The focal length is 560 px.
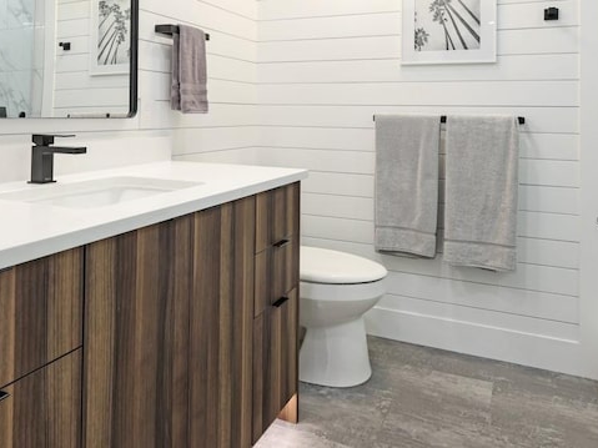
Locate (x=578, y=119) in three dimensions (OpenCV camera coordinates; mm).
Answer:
(1155, -434, 2360)

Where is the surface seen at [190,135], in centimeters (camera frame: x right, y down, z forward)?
(-47, -38, 238)

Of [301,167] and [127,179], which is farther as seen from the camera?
[301,167]

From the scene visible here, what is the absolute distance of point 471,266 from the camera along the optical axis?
253 cm

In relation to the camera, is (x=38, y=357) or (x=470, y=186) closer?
(x=38, y=357)

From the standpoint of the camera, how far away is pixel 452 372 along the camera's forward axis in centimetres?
247

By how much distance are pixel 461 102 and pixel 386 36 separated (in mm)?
478

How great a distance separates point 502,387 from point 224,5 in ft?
6.84

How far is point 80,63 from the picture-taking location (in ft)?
5.80

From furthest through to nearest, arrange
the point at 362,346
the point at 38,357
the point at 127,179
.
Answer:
1. the point at 362,346
2. the point at 127,179
3. the point at 38,357

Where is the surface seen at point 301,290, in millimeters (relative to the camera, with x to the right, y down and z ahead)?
(9, 260, 2189)

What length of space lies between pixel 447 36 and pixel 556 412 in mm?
1630

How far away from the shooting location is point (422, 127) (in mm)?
2550

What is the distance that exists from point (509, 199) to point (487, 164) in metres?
0.18

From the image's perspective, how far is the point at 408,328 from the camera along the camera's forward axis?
278 cm

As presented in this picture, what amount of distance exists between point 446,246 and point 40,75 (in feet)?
5.91

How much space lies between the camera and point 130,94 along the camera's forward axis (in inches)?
78.4

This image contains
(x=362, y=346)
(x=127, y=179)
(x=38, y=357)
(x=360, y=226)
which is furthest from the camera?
(x=360, y=226)

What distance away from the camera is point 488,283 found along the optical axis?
2.61 metres

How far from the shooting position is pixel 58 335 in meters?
0.88

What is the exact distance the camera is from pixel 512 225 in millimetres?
2428

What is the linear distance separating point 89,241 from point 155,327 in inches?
10.8

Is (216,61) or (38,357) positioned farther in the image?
(216,61)
